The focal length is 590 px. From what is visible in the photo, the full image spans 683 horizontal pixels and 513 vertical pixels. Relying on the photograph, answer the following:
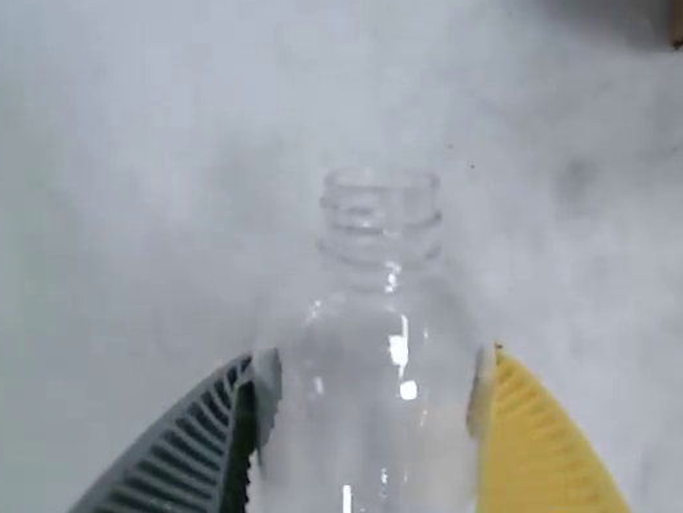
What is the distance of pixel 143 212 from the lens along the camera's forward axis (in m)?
0.169

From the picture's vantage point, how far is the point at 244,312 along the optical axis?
0.165m

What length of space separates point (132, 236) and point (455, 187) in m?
0.092

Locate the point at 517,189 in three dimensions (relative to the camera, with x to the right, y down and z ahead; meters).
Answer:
(0.045, -0.017, 0.153)

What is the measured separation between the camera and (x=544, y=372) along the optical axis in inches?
5.98

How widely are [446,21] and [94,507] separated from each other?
0.450 feet

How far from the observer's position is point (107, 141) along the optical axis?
0.564 ft

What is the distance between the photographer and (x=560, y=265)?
5.95 inches

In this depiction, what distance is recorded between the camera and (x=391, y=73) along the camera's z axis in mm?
158

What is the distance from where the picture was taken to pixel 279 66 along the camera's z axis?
0.537 ft

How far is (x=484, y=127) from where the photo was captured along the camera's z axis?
0.154 meters

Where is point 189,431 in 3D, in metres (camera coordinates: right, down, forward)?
(-0.031, 0.035, 0.118)

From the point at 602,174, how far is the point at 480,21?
50 millimetres

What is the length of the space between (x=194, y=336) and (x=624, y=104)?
0.129 metres

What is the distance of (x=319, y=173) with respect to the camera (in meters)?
0.162

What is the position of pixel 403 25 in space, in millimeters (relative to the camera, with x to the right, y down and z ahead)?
(16, -61, 159)
